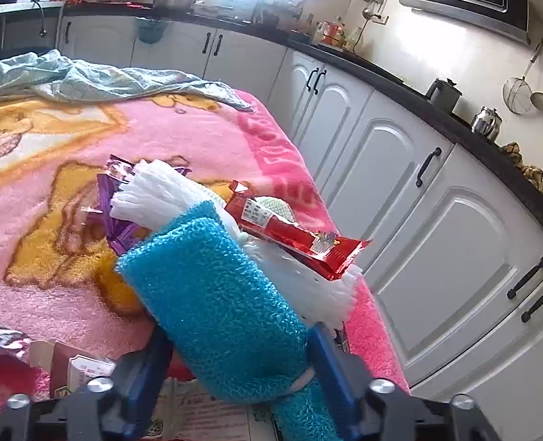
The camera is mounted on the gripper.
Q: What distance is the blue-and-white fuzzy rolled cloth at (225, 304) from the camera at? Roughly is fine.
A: Around 10 cm.
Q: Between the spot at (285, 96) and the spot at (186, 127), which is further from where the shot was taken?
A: The spot at (285, 96).
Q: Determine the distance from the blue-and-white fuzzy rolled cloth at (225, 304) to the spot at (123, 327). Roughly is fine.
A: Around 10 cm.
